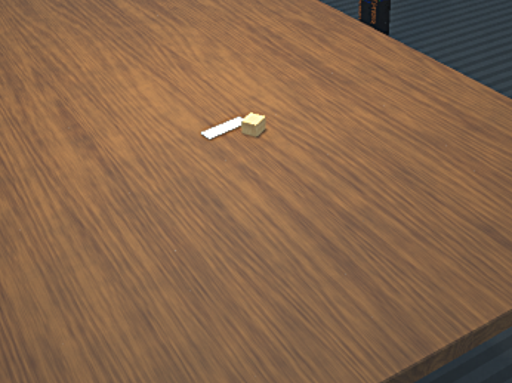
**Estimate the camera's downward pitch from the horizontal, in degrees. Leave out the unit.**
35

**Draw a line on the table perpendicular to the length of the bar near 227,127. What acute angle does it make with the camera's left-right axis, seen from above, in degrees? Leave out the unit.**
53

